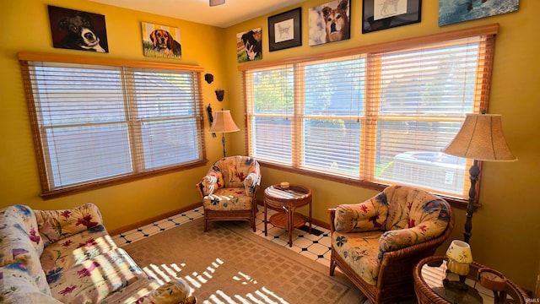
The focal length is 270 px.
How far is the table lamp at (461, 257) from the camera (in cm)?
159.4
